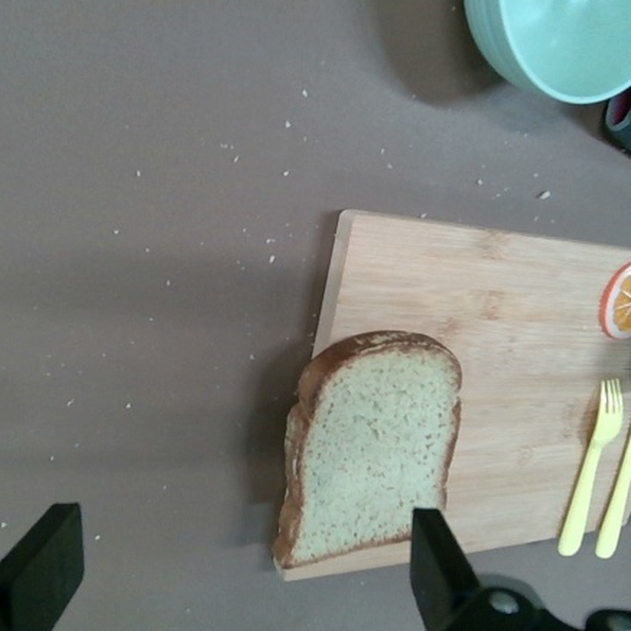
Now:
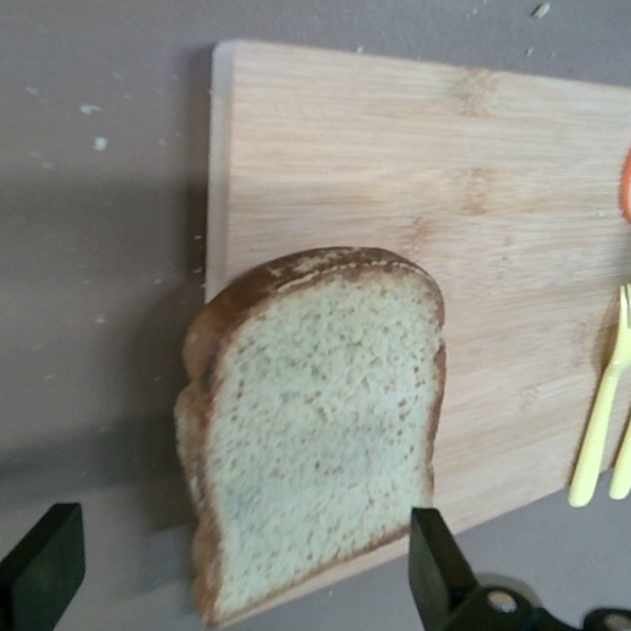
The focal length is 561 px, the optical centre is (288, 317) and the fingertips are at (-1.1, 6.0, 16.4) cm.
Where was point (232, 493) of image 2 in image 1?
[315, 475]
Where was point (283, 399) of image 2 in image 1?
[354, 419]
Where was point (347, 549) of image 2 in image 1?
[380, 536]
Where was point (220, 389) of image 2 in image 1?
[319, 406]
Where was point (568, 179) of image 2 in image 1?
[558, 302]
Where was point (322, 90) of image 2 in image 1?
[399, 240]
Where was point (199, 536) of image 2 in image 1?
[287, 503]
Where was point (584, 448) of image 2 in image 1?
[571, 506]
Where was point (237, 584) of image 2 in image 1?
[307, 540]
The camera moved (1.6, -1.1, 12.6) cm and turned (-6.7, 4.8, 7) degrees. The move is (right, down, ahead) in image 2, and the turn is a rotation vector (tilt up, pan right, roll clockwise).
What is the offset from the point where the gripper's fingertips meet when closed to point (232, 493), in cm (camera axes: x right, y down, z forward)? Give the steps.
Same point in image 1: (315, 475)
Lens distortion: small
Without the rotation = (315, 475) rotated by (6.7, -4.8, -7) degrees = (283, 405)
Shift in y = 405 − 493 = -88 px
Pixels from centre = 405 − 317 = 88 px
Depth = (focal length × move down − pixels from centre × move ahead) / shift = (561 × (-1.1) − 88 × 12.6) / (-88) = (-617.1 − 1108.8) / (-88) = -1725.9 / (-88) = 19.6 cm
Right of the camera = (x − centre x) × depth / focal length = (232 − 288) × 19.6 / 561 = -2.0 cm
Down from the camera = (y − centre y) × depth / focal length = (493 − 317) × 19.6 / 561 = 6.1 cm
From the fingertips = (right, down, depth) − fingertips = (-2.0, 6.1, 19.6) − (-1.1, 6.0, 16.4) = (-0.9, 0.1, 3.2) cm
Is that point where the fingertips would close? no
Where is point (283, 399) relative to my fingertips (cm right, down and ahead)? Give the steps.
Same point in image 1: (354, 419)
Lens distortion: small
Without the rotation = (354, 419) rotated by (6.7, -4.8, -7) degrees = (314, 346)
Shift in y = 346 − 399 = -53 px
Pixels from centre = 346 − 317 = 29 px
Depth = (focal length × move down − pixels from centre × move ahead) / shift = (561 × (-1.1) − 29 × 12.6) / (-53) = (-617.1 − 365.4) / (-53) = -982.5 / (-53) = 18.5 cm
Right of the camera = (x − centre x) × depth / focal length = (283 − 288) × 18.5 / 561 = -0.2 cm
Down from the camera = (y − centre y) × depth / focal length = (399 − 317) × 18.5 / 561 = 2.7 cm
From the fingertips = (right, down, depth) − fingertips = (-0.2, 2.7, 18.5) − (-1.1, 6.0, 16.4) = (0.9, -3.3, 2.1) cm
Is that point where the fingertips would close? no
